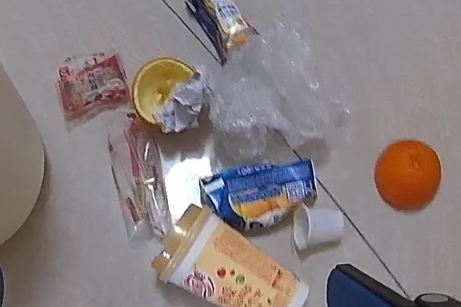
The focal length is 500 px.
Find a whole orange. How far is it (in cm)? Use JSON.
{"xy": [407, 173], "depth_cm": 51.5}
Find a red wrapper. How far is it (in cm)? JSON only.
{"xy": [92, 85], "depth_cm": 58.5}
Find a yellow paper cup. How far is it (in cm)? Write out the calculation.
Pixel: (231, 281)
Edges: (211, 304), (254, 245)
Apparent size = √((254 - 211)² + (304 - 245)²) = 73 px
Real size ≈ 6.7 cm
Distance = focal length · real size / apparent size = 500 · 6.7 / 73 = 45.9 cm
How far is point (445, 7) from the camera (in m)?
0.61
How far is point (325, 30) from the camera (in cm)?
60.9
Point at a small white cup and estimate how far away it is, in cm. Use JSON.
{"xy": [319, 230], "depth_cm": 49.2}
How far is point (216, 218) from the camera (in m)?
0.46
